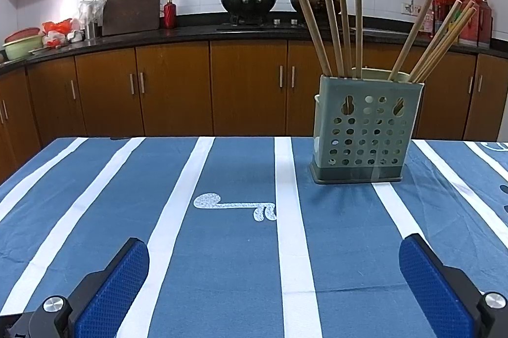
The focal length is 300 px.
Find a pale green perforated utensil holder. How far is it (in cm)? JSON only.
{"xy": [363, 120], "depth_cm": 35.8}
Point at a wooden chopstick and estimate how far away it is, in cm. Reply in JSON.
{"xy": [325, 65], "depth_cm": 32.4}
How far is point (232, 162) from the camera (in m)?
0.439
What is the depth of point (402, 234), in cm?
29.6
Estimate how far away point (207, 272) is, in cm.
24.9
